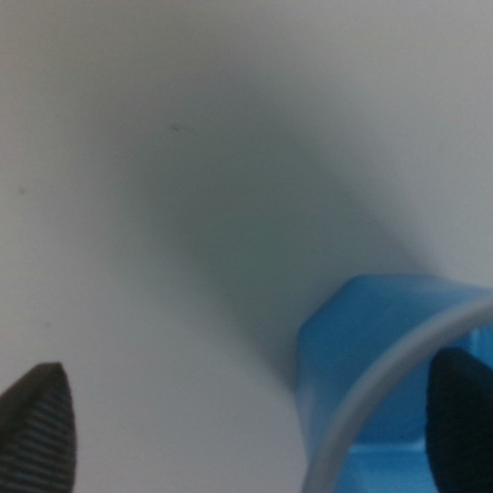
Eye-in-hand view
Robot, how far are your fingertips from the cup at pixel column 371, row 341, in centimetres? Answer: From the fingertips, the distance to the cup at pixel column 371, row 341 comes to 4.6 cm.
